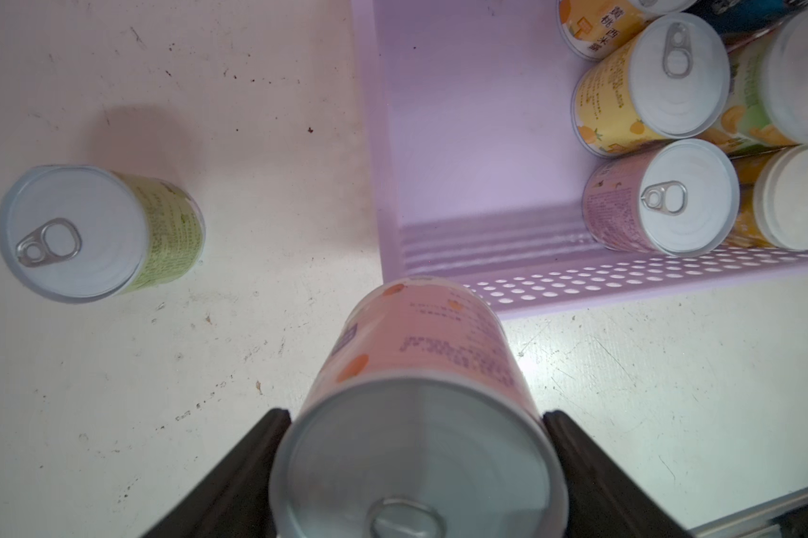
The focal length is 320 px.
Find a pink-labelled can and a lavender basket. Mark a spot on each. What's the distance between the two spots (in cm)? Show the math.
Pink-labelled can: at (660, 197), depth ~ 21.7 cm
Lavender basket: at (470, 70), depth ~ 25.6 cm
Difference across the image ~ 15.9 cm
Depth difference = 25.6 - 21.7 = 3.9 cm
Straight-line distance = sqrt(difference across the image**2 + depth difference**2) = sqrt(15.9**2 + 3.9**2) = 16.4 cm
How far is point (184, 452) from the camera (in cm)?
25.0
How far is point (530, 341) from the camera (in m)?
0.276
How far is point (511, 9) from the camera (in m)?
0.256
